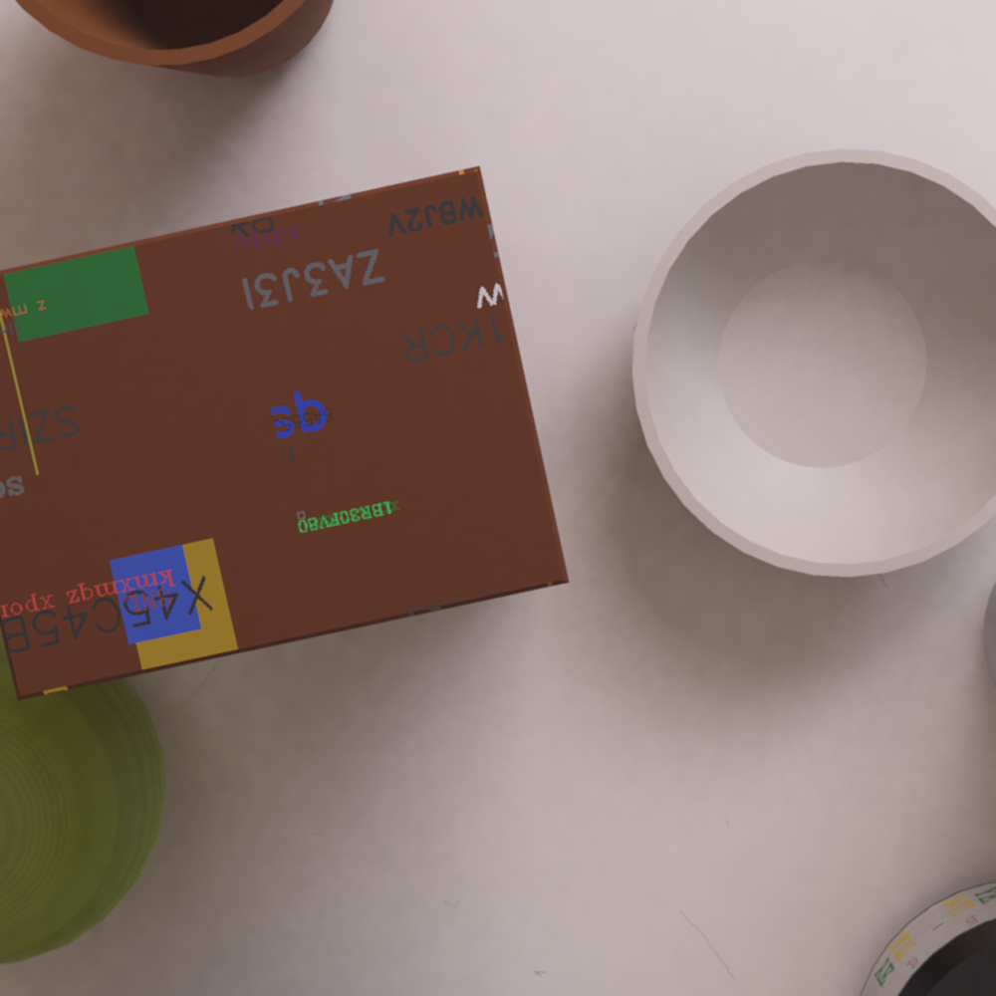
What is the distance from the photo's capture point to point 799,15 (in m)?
0.468

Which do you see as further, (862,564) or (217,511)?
(862,564)

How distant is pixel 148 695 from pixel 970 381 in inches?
8.65

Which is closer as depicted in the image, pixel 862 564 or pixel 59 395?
pixel 59 395

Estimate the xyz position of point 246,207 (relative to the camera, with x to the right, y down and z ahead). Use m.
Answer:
(-0.063, -0.072, 0.472)

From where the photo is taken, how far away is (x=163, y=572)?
30.5 centimetres

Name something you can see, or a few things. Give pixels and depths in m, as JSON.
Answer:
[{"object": "box", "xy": [264, 435], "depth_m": 0.303}]

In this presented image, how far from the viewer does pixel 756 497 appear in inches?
18.22

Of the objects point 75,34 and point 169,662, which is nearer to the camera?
point 169,662

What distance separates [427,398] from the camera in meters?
0.303

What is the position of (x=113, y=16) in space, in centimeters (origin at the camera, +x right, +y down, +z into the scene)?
(-8.8, -11.0, 43.1)

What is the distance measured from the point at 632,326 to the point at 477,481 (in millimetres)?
179

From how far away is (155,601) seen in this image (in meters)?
0.305

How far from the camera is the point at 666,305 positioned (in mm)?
449

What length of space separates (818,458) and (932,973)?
12.7 centimetres

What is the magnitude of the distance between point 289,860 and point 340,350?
8.57 inches

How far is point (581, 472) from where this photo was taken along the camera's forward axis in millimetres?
476

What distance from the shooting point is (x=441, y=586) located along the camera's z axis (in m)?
0.305
